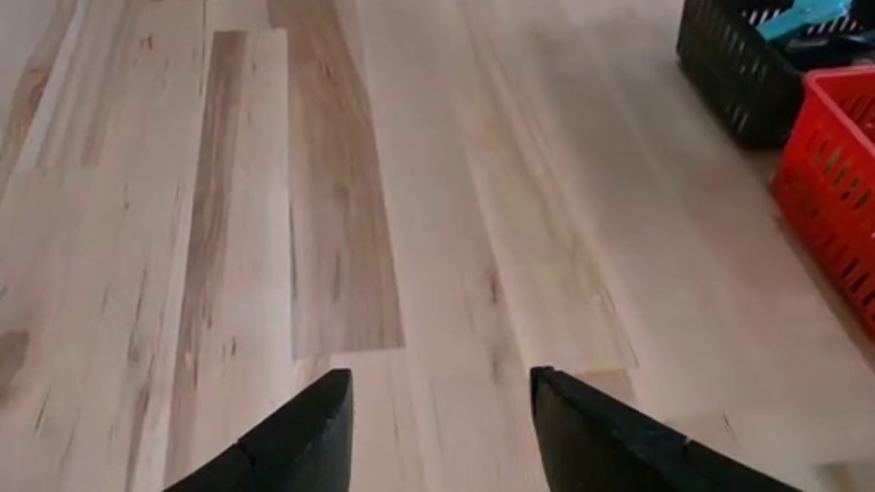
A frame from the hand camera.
[request] right shift needed to reach the red basket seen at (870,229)? Reply YES or NO.
[reply] YES
[request] Would a 77 millimeters advance of the TCP along its approach vector fall short of the red basket? Reply YES or NO.
[reply] YES
